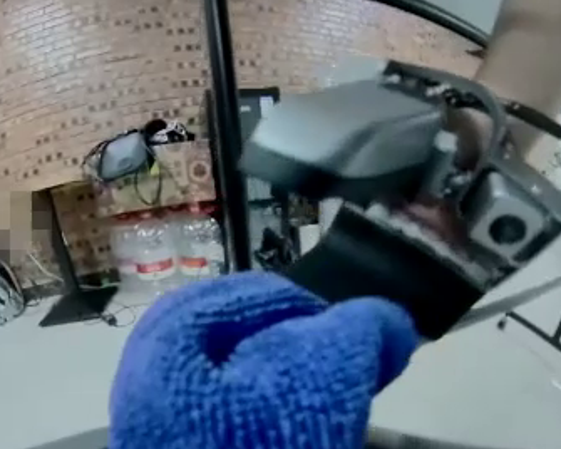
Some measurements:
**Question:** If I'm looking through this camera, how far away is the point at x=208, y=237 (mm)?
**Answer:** 1208 mm.

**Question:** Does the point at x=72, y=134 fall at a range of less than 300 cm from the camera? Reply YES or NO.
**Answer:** YES.

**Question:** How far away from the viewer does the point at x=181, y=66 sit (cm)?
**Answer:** 138.7 cm.

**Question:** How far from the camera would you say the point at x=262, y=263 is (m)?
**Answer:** 1.298 m.

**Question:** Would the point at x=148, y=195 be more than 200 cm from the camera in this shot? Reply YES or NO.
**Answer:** NO.

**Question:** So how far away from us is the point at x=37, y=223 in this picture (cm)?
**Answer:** 115.0 cm.

